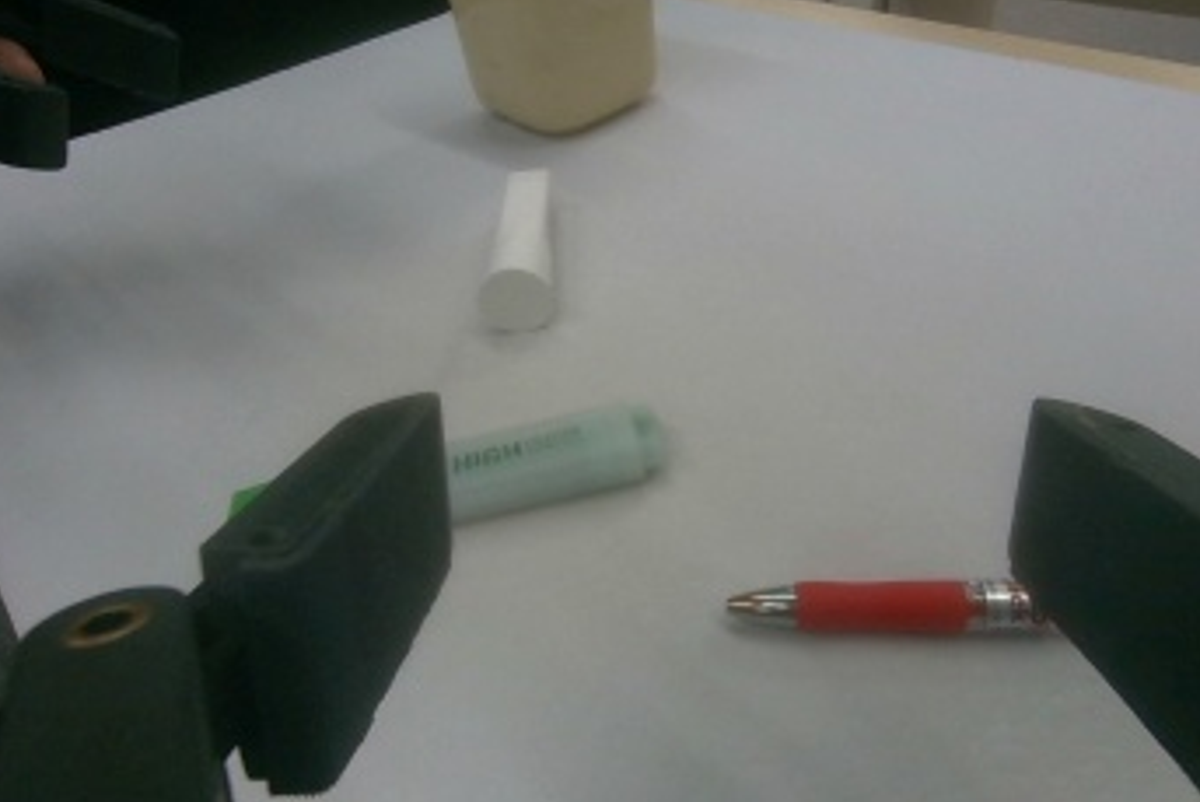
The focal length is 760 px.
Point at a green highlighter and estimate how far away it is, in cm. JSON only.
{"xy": [540, 460], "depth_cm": 20.9}
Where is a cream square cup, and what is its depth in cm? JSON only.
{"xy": [554, 40], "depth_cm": 36.5}
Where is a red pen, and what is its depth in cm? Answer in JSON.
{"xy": [879, 607], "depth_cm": 17.3}
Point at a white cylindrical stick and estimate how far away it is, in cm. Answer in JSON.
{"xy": [519, 253], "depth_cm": 27.2}
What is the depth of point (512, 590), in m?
0.195
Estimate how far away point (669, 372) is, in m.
0.253
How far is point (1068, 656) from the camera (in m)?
0.170
